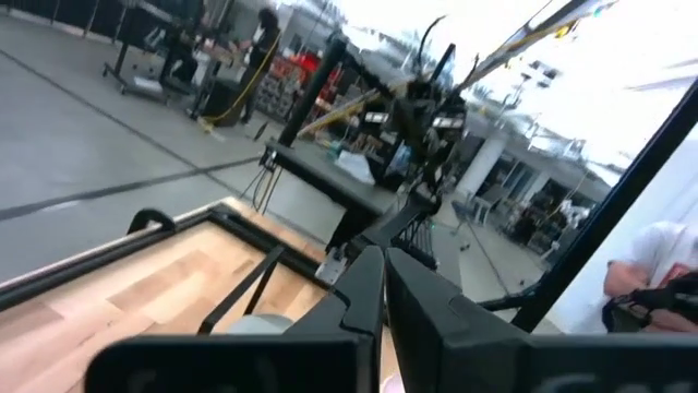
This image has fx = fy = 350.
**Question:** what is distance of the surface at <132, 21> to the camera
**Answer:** I'd say 379.1cm.

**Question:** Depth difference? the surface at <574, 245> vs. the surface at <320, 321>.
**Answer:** Around 63.6cm, I think.

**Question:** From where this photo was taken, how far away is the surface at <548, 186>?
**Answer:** I'd say 456.0cm.

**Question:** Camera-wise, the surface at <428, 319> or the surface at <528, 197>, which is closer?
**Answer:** That's the surface at <428, 319>.

